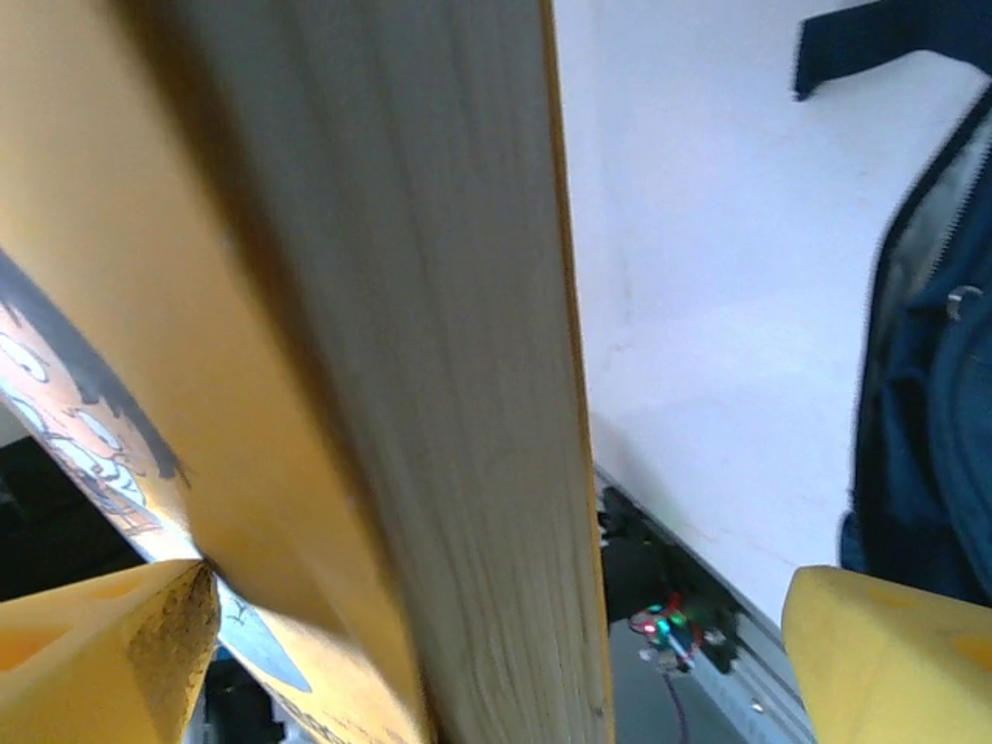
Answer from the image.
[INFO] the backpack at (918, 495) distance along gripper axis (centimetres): 9.6
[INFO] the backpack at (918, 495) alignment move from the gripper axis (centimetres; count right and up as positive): [14.2, -5.6]
